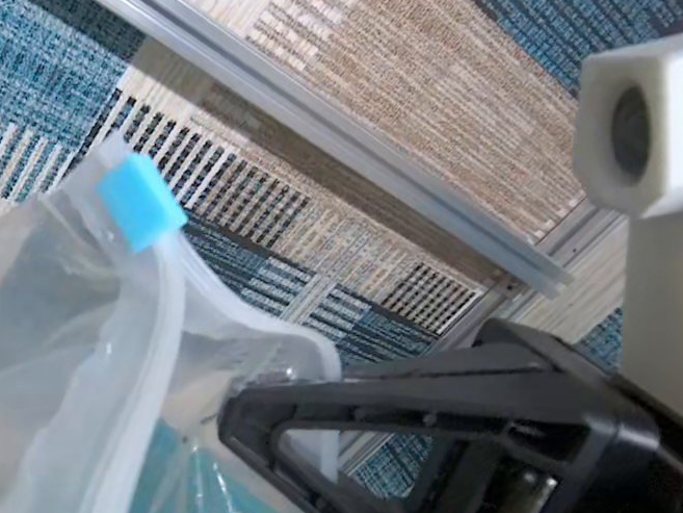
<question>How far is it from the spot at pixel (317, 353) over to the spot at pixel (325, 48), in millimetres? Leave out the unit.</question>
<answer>491</answer>
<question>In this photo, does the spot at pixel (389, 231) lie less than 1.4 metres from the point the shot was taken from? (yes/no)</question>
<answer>Yes</answer>
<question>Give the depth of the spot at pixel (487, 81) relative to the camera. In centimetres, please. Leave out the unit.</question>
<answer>76.7</answer>
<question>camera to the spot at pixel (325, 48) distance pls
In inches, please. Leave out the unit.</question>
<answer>25.6</answer>
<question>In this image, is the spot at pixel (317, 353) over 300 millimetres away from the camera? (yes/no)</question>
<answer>No</answer>
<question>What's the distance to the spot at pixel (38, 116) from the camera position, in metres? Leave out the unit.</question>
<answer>0.543</answer>
